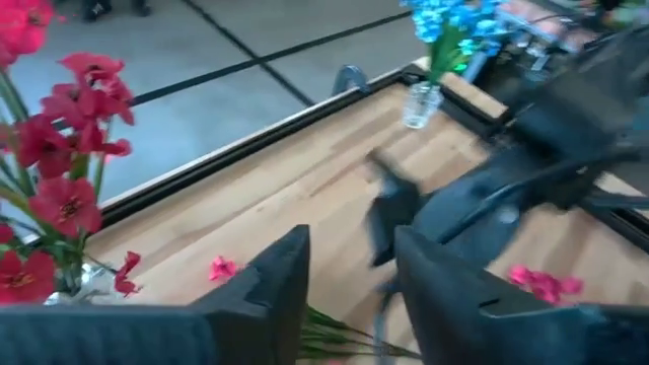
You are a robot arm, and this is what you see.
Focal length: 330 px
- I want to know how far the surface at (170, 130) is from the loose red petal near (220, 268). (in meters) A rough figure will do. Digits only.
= 1.5
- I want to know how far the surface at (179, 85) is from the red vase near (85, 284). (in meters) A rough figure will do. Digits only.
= 1.9
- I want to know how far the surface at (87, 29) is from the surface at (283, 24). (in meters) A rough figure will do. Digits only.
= 1.4
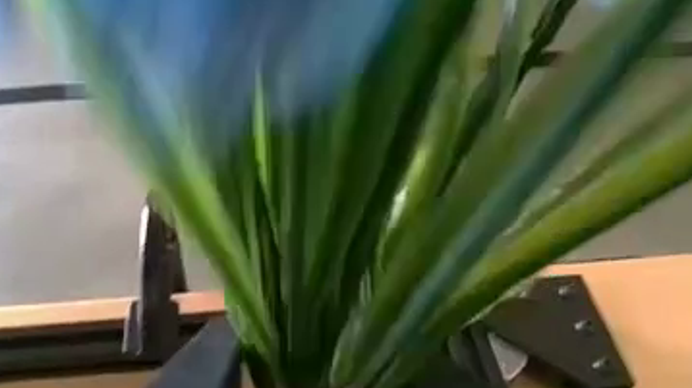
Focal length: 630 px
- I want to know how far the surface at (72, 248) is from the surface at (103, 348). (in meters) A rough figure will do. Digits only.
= 1.2
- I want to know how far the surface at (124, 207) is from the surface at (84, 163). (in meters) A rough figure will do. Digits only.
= 0.2
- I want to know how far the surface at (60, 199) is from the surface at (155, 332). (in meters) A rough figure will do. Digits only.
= 1.3
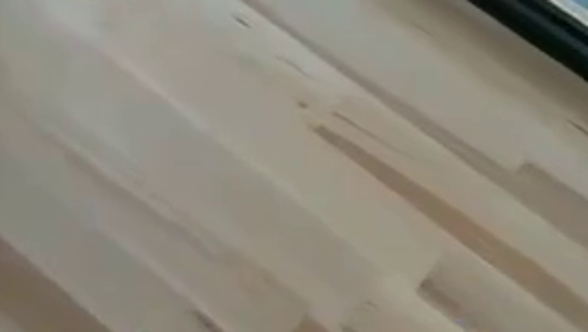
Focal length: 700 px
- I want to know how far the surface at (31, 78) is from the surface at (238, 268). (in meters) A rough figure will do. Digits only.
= 0.2
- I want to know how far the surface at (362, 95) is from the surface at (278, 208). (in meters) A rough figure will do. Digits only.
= 0.1
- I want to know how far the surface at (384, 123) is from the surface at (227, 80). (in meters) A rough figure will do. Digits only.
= 0.1
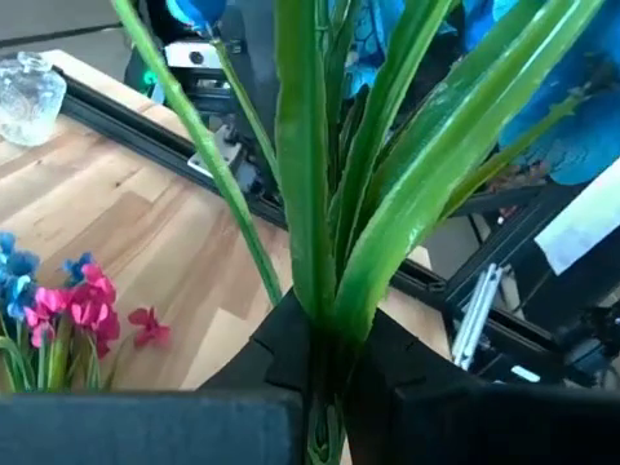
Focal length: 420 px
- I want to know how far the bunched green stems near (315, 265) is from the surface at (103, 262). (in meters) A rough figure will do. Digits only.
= 0.4
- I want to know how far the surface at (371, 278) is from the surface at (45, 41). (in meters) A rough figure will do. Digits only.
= 3.3
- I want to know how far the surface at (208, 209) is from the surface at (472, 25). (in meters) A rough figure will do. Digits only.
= 0.5
